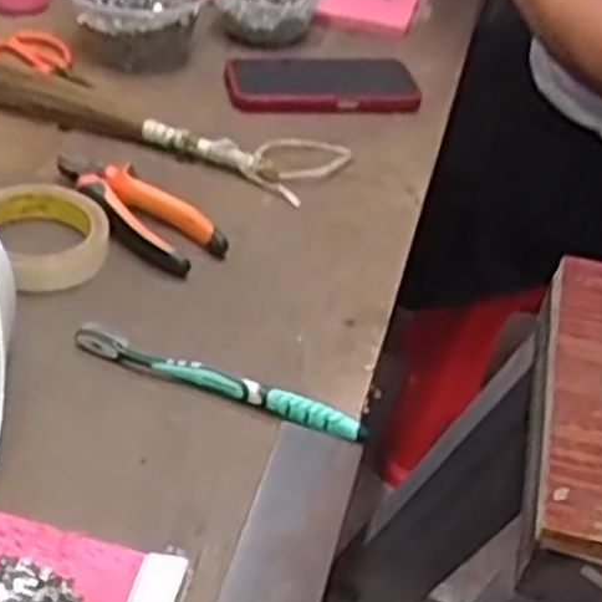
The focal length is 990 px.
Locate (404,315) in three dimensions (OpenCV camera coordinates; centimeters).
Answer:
(14.4, 2.4, 143.0)

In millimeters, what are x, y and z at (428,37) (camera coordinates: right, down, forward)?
(126, -263, 1077)

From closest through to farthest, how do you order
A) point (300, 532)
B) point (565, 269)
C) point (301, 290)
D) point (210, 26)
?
point (300, 532) → point (301, 290) → point (565, 269) → point (210, 26)

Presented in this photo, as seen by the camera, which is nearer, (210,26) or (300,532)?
(300,532)

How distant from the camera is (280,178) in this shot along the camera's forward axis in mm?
794

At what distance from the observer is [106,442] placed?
54.8cm

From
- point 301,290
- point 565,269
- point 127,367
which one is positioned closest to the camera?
point 127,367

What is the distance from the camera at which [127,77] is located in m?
0.89

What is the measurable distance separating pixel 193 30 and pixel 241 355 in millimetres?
454

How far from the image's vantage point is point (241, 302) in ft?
2.20

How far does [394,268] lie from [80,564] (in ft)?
1.15

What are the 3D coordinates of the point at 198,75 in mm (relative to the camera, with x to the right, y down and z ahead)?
(-96, -202, 929)

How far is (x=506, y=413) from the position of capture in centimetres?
86.4

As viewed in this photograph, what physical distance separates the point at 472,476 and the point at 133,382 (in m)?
0.46

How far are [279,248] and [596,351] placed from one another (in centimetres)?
23.9

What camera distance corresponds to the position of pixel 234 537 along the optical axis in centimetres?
50.2

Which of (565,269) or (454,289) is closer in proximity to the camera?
(565,269)

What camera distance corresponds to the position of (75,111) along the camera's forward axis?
82.4 cm

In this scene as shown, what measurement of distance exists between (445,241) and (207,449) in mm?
1049

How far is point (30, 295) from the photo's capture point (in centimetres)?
63.3

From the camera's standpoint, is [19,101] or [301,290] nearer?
[301,290]

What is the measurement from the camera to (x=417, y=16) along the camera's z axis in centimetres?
114.4

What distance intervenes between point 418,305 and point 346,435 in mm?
771
